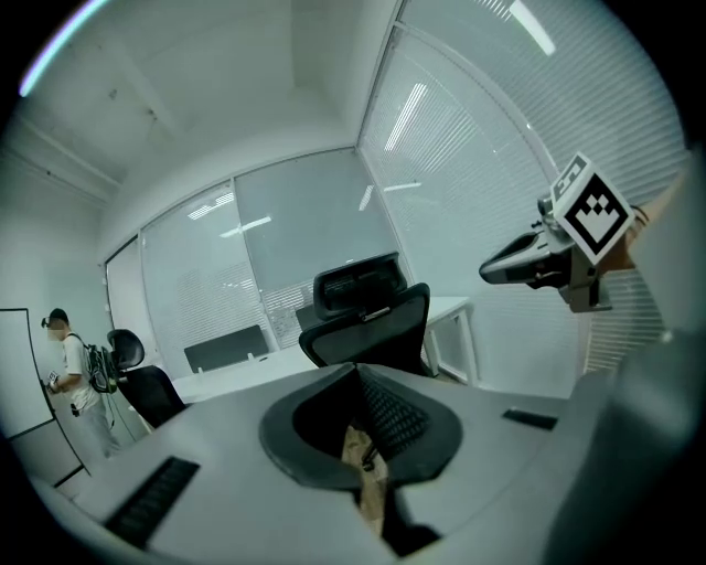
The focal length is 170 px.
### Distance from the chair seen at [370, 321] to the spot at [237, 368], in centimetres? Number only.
115.9

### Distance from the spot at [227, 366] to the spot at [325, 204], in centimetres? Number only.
163.3

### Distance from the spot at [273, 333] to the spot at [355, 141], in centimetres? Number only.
201.4

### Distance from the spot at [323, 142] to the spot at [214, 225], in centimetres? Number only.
136.7

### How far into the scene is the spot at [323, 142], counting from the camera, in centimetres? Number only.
144.2

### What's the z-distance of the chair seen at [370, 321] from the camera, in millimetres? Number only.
547

